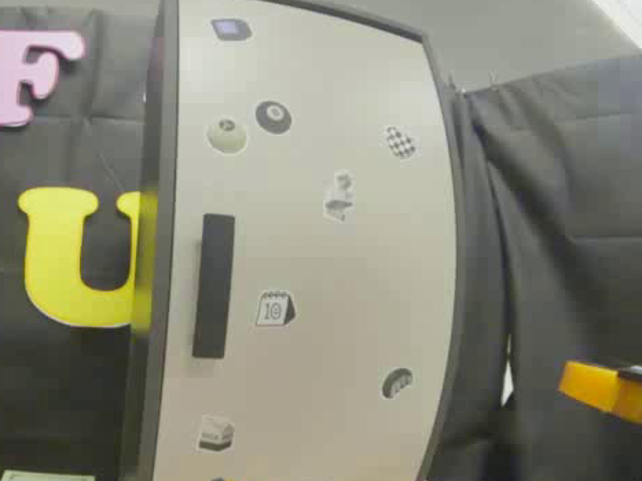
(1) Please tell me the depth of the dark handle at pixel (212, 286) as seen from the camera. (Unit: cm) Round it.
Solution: Roughly 39 cm.
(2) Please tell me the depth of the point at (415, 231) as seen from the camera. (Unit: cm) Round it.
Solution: Roughly 53 cm.
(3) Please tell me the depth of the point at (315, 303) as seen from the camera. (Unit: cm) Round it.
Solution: Roughly 46 cm.
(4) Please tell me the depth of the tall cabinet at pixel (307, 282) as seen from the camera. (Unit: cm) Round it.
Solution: Roughly 45 cm.
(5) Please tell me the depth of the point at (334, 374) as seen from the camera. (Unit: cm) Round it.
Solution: Roughly 46 cm.
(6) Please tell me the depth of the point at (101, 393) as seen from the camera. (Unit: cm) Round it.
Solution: Roughly 74 cm.
